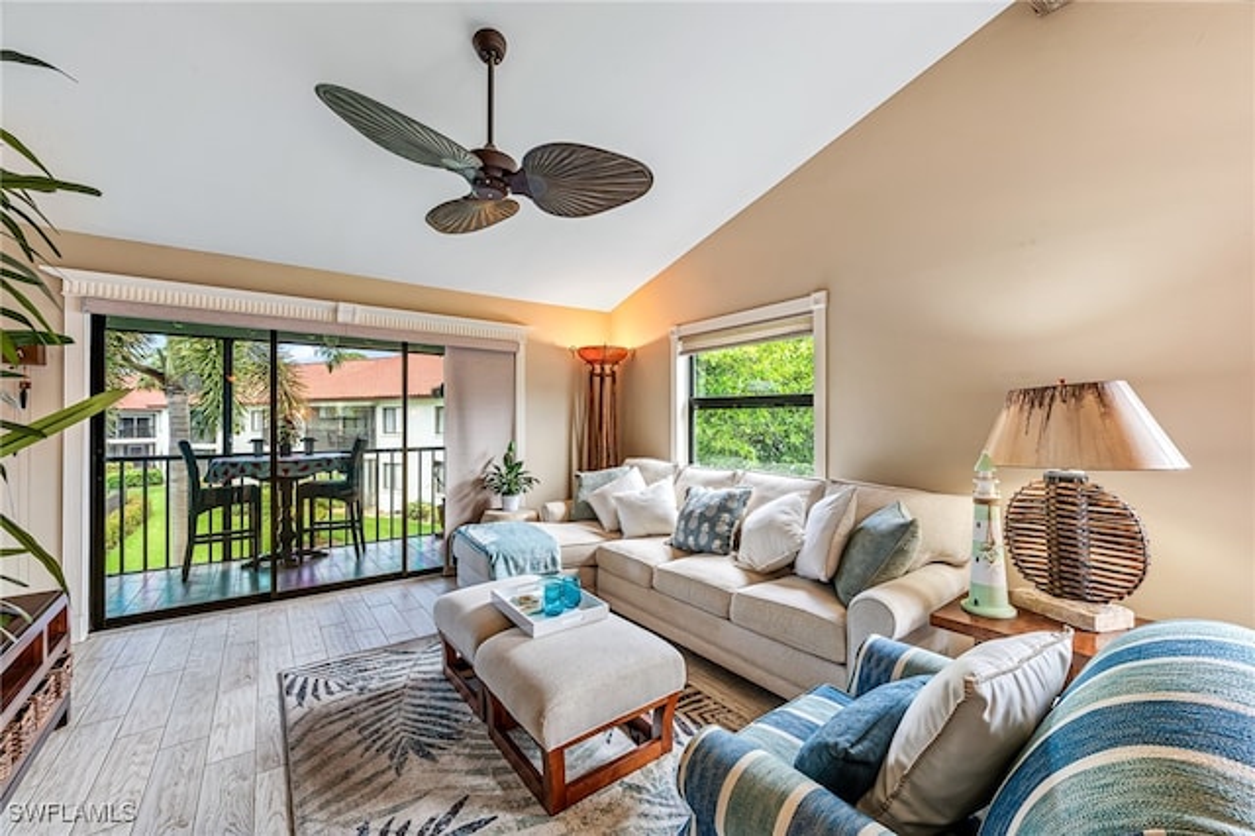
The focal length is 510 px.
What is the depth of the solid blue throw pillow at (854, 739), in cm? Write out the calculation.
Endpoints: (928, 674), (844, 801)
True size ≈ 31.0 cm
Apparent size = √((928 - 844)² + (801 - 674)²) = 152 px
Depth = focal length · true size / apparent size = 510 · 31.0 / 152 = 104.0 cm
